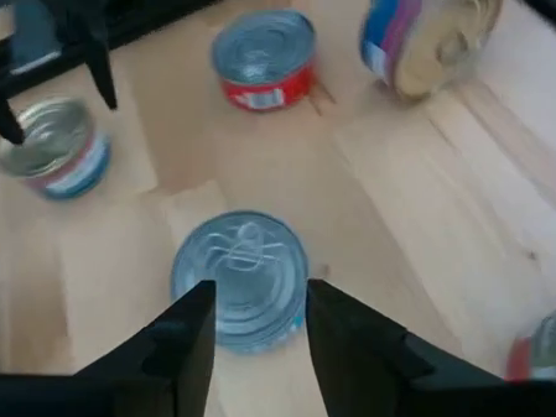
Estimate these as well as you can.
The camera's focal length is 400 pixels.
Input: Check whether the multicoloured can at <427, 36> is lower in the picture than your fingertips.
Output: no
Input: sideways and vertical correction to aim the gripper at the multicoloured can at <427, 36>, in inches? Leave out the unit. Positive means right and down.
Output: (+4.7, -3.3)
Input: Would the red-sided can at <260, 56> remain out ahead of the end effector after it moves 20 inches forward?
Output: no
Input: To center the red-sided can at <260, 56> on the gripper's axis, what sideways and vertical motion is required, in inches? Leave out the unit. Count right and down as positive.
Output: (+0.6, -2.9)
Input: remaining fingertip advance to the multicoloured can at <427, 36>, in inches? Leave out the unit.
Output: 7.4
